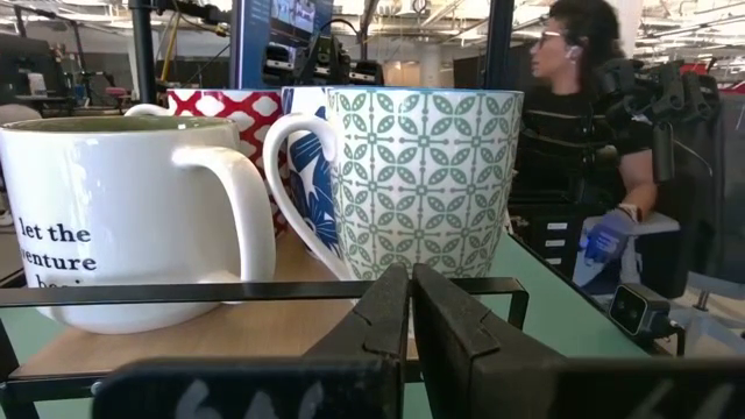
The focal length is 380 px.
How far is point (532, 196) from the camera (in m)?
0.947
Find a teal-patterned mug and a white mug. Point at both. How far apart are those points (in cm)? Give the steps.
Teal-patterned mug: pixel (420, 143), depth ≈ 13.5 cm
White mug: pixel (137, 192), depth ≈ 14.6 cm
Difference across the image ≈ 11.0 cm
Depth difference = 14.6 - 13.5 = 1.1 cm
Straight-line distance = √(difference across the image² + depth difference²) = √(11.0² + 1.1²) = 11.1 cm
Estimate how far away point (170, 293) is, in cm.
13.8
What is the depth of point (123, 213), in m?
0.146
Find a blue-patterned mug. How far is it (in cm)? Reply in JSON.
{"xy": [304, 98], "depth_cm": 19.5}
